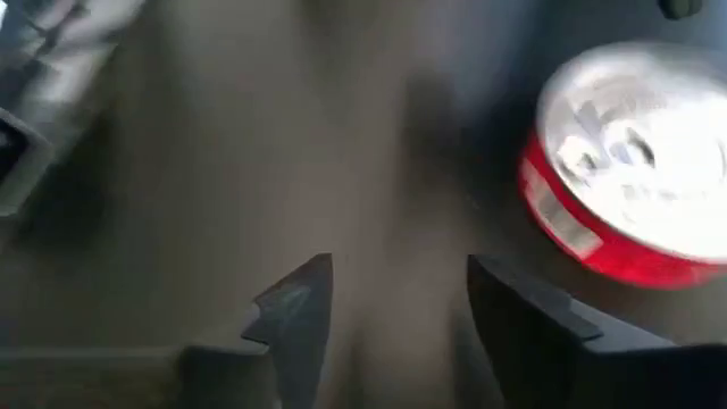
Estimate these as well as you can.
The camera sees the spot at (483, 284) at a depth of 94 millimetres.
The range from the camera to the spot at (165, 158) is 184 millimetres.
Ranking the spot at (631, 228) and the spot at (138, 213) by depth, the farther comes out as the spot at (138, 213).
